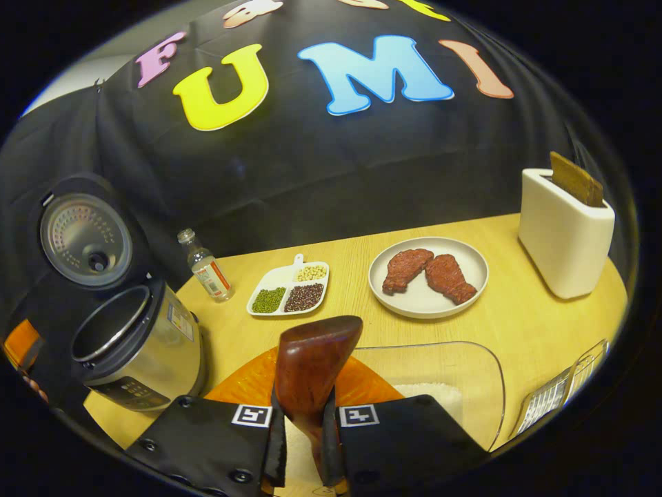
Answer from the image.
[request] Find the depth of the spot at pixel (x=440, y=170). Measure in centimetres. Digits only.
[reply] 50.7
[request] Depth estimate for the spot at pixel (x=354, y=146), please. Measure in centimetres. Digits only.
[reply] 49.9
[request] Report the depth difference of the spot at pixel (x=296, y=157) with respect to the spot at pixel (x=303, y=336). Measure in centimetres. Digits only.
[reply] 44.9
